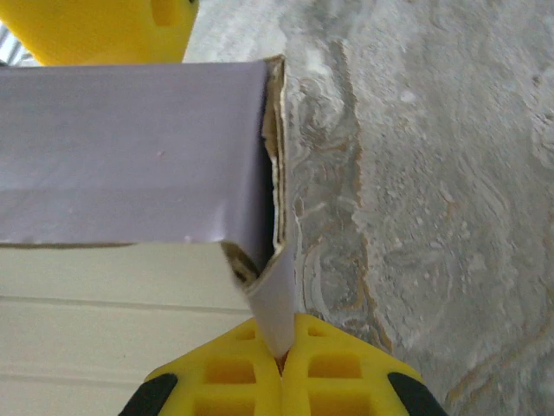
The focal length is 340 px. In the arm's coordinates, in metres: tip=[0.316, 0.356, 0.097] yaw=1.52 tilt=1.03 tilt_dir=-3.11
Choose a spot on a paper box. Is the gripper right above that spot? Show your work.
Paper box: at (139, 162)
Going straight down, the gripper lands at: (282, 336)
Offset right in the image ≈ -0.012 m
Offset up in the image ≈ 0.012 m
Image right, in the arm's axes = (cos(yaw), sin(yaw)) = (cos(1.52), sin(1.52)) = (0.051, 0.999)
Image up, in the arm's axes = (-sin(yaw), cos(yaw)) = (-0.999, 0.051)
Move = offset right * image right + offset up * image up = -0.012 * (0.051, 0.999) + 0.012 * (-0.999, 0.051) = (-0.013, -0.011) m
New position = tip + move = (0.316, 0.356) + (-0.013, -0.011) = (0.303, 0.345) m
Distance to move = sqrt((-0.013)^2 + (-0.011)^2) = 0.017 m
Lined up (within 0.02 m)? 0.017 < 0.02, so yes
